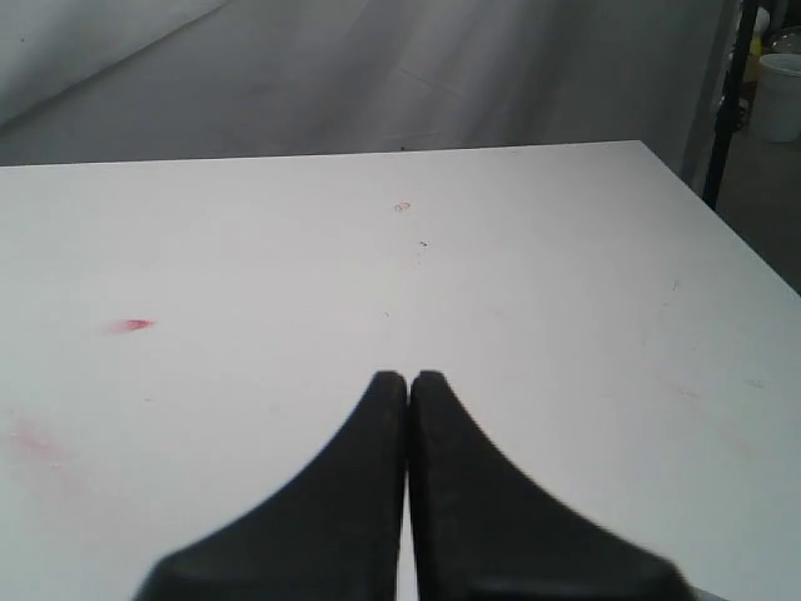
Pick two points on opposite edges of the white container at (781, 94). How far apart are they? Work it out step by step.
True size ≈ 35.6 cm
Edges: (775, 54), (775, 142)
Size in pixels = 142 − 54 = 88 px
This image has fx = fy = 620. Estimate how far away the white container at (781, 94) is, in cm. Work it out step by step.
Depth = focal length × true size ÷ size in pixels = 620 × 35.6 ÷ 88 = 250.8 cm
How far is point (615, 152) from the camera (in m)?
0.669
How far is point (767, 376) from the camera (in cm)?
37.8
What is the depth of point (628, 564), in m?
0.056
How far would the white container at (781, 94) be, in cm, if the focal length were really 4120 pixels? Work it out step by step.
Depth = focal length × true size ÷ size in pixels = 4120 × 35.6 ÷ 88 = 1666.7 cm
